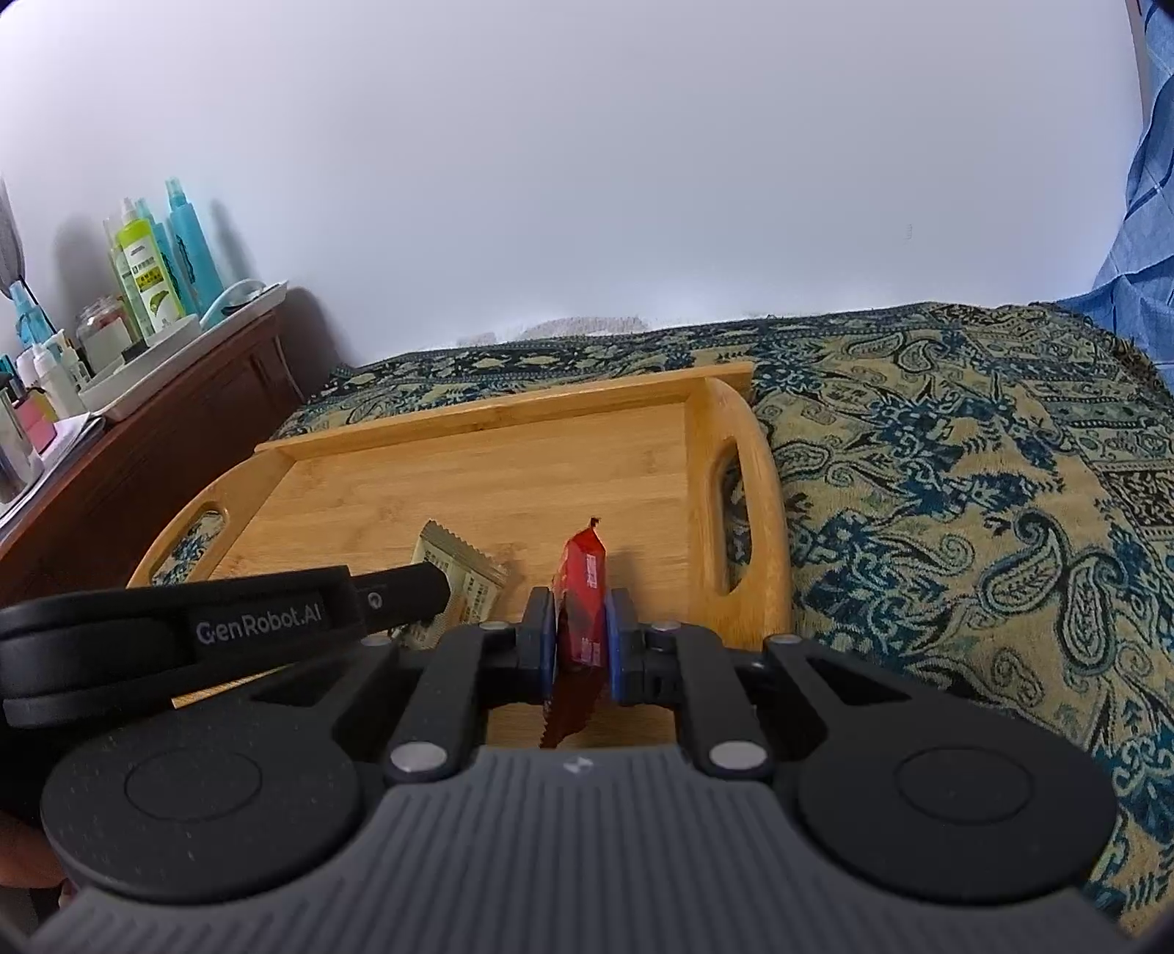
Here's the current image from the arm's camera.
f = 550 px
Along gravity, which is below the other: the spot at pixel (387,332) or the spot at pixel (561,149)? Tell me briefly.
It's the spot at pixel (387,332).
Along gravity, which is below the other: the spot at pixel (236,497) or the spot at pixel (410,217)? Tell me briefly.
The spot at pixel (236,497) is lower.
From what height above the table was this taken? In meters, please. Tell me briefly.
It's 0.164 m up.
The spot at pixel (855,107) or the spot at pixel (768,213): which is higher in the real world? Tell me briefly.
It's the spot at pixel (855,107).
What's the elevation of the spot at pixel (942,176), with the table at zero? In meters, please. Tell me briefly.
It's 0.112 m up.
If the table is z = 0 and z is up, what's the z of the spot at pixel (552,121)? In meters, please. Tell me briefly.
It's 0.197 m up.
